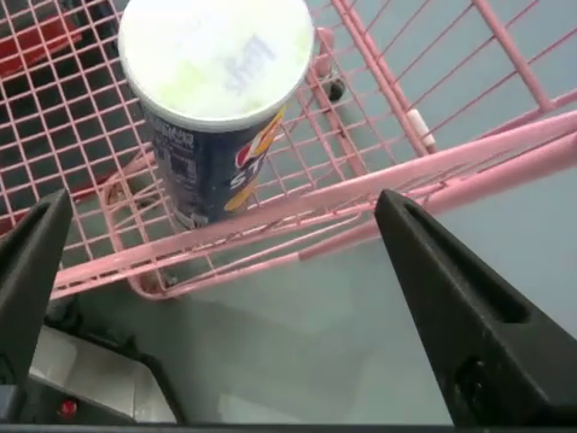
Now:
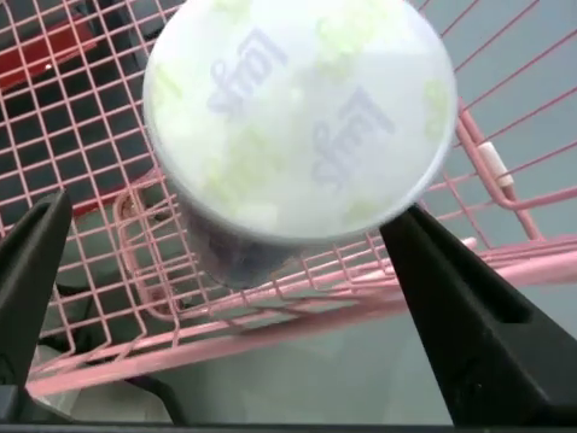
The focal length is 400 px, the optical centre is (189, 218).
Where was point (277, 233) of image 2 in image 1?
[203, 120]
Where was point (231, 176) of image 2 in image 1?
[175, 87]
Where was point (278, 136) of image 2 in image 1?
[204, 63]
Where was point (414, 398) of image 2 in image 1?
[385, 364]
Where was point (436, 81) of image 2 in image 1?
[300, 28]
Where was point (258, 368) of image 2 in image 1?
[241, 341]
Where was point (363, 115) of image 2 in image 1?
[256, 49]
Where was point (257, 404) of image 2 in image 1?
[241, 375]
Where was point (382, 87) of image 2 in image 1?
[267, 32]
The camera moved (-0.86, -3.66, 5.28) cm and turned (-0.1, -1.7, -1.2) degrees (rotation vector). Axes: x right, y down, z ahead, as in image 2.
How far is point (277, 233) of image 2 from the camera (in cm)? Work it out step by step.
In image 1: (203, 120)
Lens distortion: small
Corrected for the turn = (203, 120) rotated by (0.1, 1.7, 1.2) degrees = (217, 120)
Disparity in y = 120 - 233 = -113 px
Pixels from centre = 120 - 218 = -98 px
Depth = (focal length × move down - pixels from centre × move ahead) / disparity = (400 × (-3.66) - (-98) × 5.28) / (-113) = (-1464 - (-517.44)) / (-113) = -946.56 / (-113) = 8.4 cm
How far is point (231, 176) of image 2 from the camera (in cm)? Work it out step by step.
In image 1: (175, 87)
Lens distortion: small
Corrected for the turn = (175, 87) rotated by (0.1, 1.7, 1.2) degrees = (190, 86)
Disparity in y = 86 - 176 = -90 px
Pixels from centre = 86 - 218 = -132 px
Depth = (focal length × move down - pixels from centre × move ahead) / disparity = (400 × (-3.66) - (-132) × 5.28) / (-90) = (-1464 - (-696.96)) / (-90) = -767.04 / (-90) = 8.5 cm
